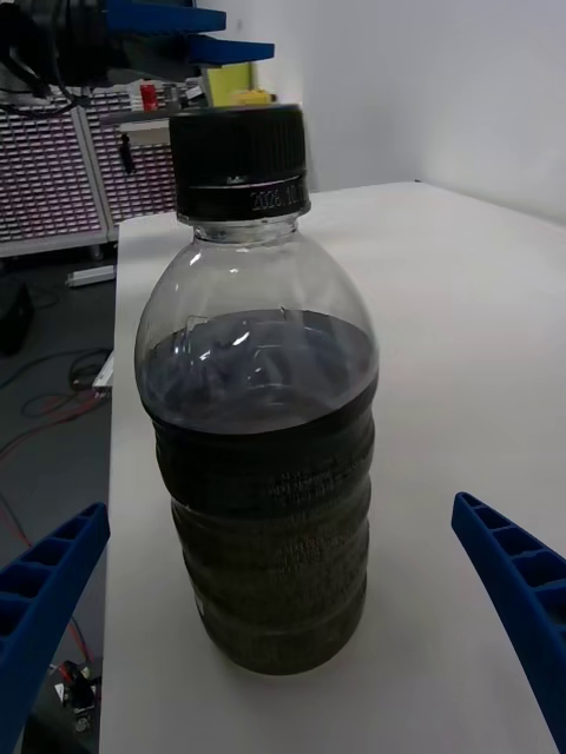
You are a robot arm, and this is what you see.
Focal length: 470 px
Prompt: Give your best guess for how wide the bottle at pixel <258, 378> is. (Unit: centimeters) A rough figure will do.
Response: 6 centimeters

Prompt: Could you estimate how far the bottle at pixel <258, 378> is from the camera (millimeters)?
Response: 106 millimeters

